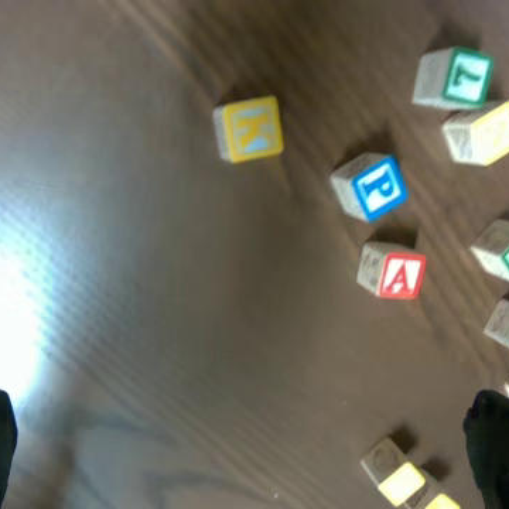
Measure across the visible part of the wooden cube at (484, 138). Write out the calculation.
True size ≈ 3.4 cm
Edges: (475, 110), (493, 161)
Size in the image = √((493 - 475)² + (161 - 110)²) = 54 px
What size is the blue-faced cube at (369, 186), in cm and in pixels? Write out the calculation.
True size ≈ 4.0 cm
Edges: (339, 202), (399, 172)
Size in the image = √((399 - 339)² + (202 - 172)²) = 67 px
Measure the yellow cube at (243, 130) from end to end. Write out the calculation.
True size ≈ 3.5 cm
Edges: (216, 136), (279, 124)
Size in the image = √((279 - 216)² + (136 - 124)²) = 64 px
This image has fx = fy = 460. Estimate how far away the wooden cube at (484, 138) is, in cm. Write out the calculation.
Distance from the camera = focal length · true size / size in the image = 460 · 3.4 / 54 = 29.0 cm
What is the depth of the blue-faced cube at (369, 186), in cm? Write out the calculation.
Distance from the camera = focal length · true size / size in the image = 460 · 4.0 / 67 = 27.5 cm
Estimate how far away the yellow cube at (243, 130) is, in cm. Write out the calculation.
Distance from the camera = focal length · true size / size in the image = 460 · 3.5 / 64 = 25.2 cm
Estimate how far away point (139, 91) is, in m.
0.26
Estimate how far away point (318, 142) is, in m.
0.29
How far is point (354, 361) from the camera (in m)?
0.34
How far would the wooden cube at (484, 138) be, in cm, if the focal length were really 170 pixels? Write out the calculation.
Distance from the camera = focal length · true size / size in the image = 170 · 3.4 / 54 = 10.7 cm
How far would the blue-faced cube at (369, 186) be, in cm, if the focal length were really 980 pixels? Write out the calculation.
Distance from the camera = focal length · true size / size in the image = 980 · 4.0 / 67 = 58.5 cm
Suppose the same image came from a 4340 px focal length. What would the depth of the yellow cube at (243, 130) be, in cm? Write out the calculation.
Distance from the camera = focal length · true size / size in the image = 4340 · 3.5 / 64 = 237.3 cm
